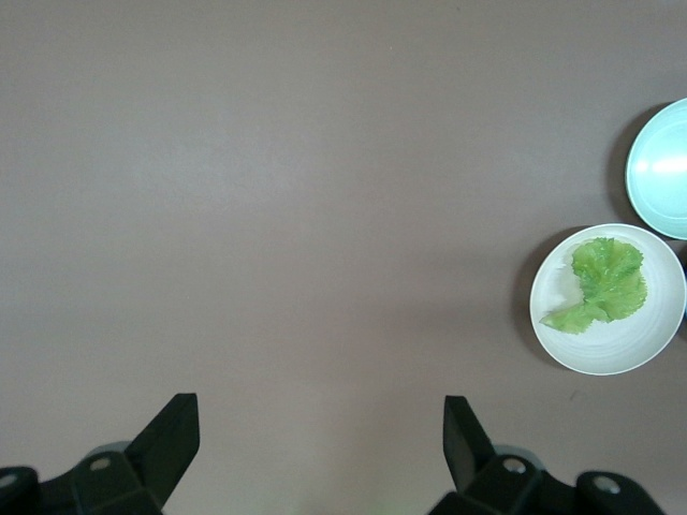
The estimated depth of point x=384, y=217 from the camera is 62cm.
Looking through the camera, point x=81, y=142 is about 61cm away.
The camera's distance to point x=350, y=211 comes out to 62cm.
Relative to the camera, point x=164, y=174 sits at a depth of 61cm.
The distance between the lens and point x=597, y=105 is 59cm.
Point x=615, y=363 appears at a camera distance of 62cm.
The actual distance between point x=350, y=211 and point x=164, y=174 is close to 28cm.
